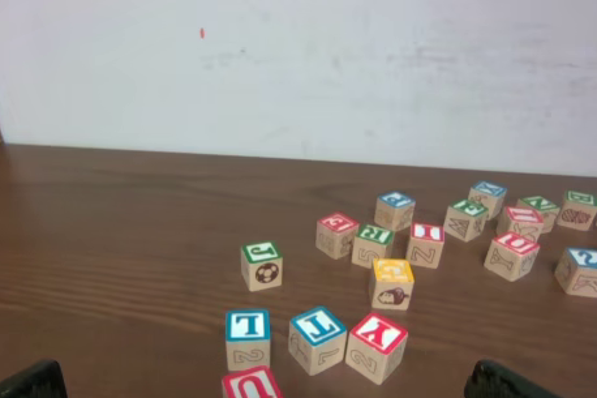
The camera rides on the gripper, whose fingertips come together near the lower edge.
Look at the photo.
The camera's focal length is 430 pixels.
would 20 centimeters of forward travel leave the gripper short of the block near (x=377, y=345)
(Y/N)
=> N
For the next grasp on the block near (x=377, y=345), shift left or shift right?
=> right
